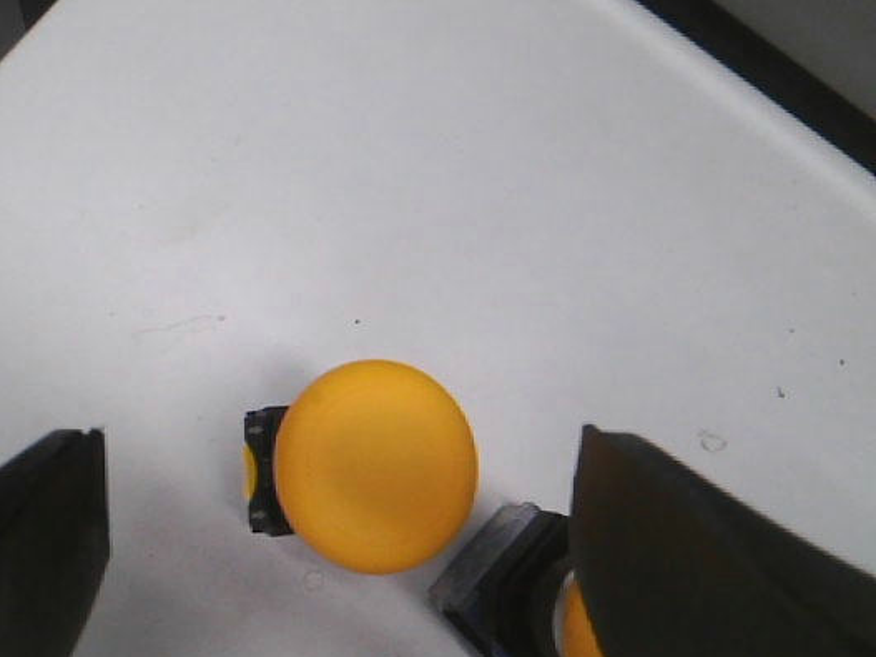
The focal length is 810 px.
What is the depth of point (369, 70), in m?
0.253
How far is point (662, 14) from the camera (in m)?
0.284
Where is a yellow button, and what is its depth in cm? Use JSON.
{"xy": [376, 466], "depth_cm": 15.0}
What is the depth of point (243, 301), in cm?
22.7
